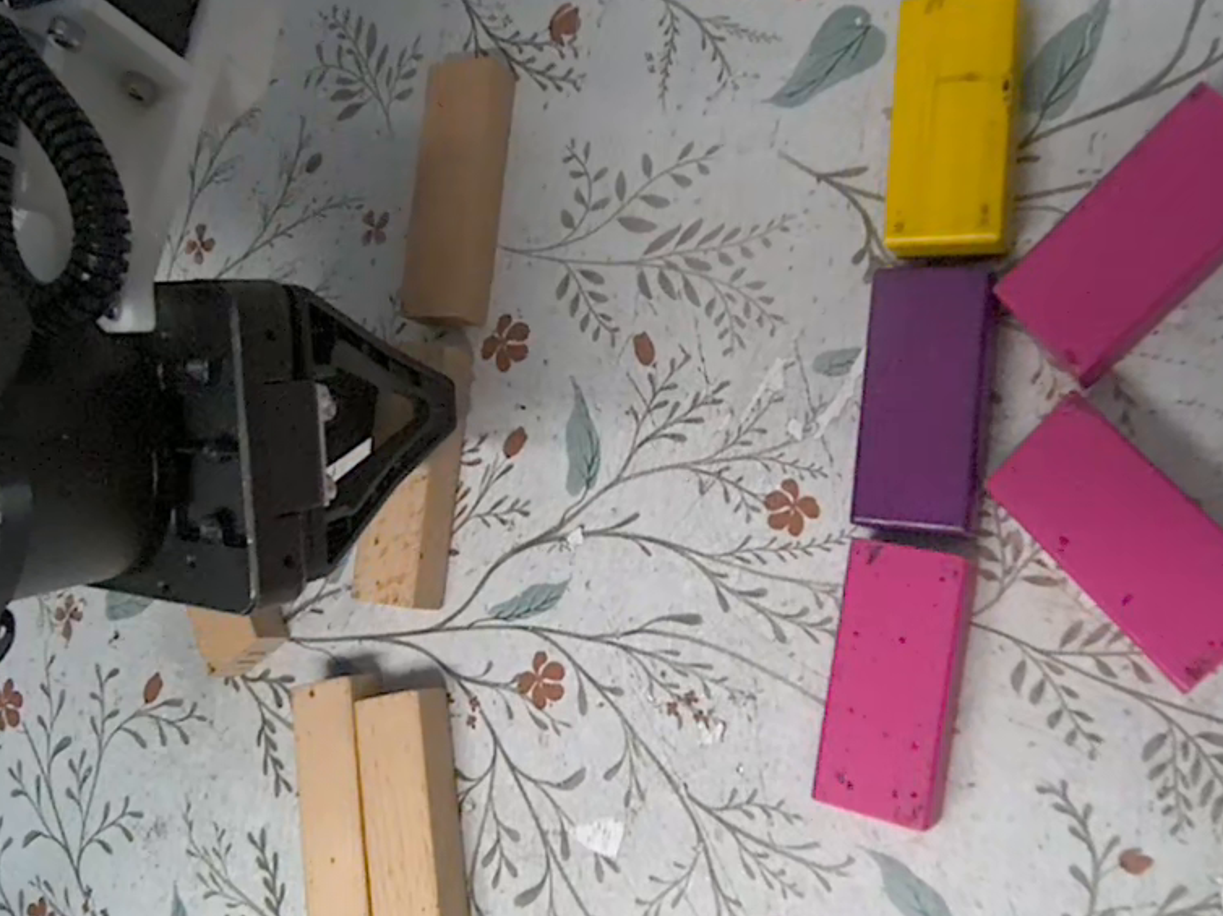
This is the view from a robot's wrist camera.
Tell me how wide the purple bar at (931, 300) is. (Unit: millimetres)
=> 29 mm.
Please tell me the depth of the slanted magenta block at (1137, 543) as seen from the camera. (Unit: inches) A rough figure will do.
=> 9 in.
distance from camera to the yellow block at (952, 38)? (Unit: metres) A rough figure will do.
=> 0.27 m.
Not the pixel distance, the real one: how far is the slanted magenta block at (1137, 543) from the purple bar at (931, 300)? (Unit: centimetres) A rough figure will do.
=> 7 cm.
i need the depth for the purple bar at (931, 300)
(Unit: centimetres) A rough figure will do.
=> 26 cm.
